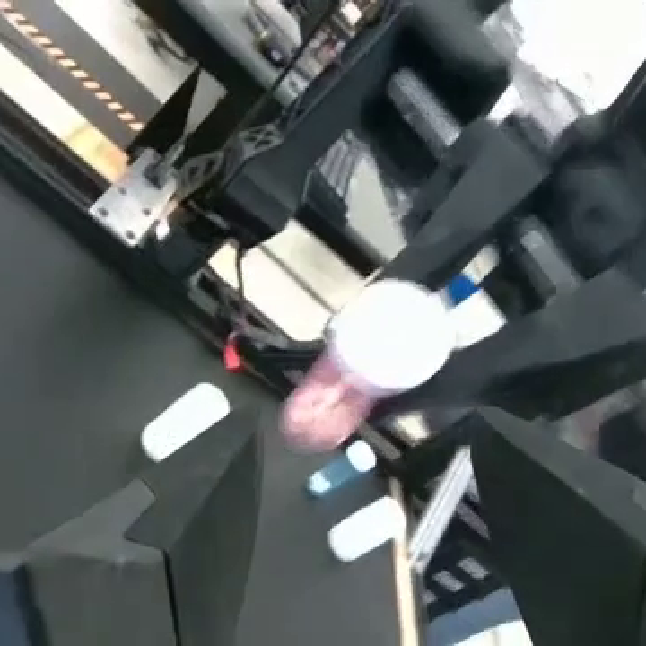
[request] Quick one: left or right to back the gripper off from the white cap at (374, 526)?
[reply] Left.
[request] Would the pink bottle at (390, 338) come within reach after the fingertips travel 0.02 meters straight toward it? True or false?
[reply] False.
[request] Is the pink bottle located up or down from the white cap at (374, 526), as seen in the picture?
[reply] Up.
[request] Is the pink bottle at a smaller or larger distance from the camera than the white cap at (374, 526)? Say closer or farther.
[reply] Closer.
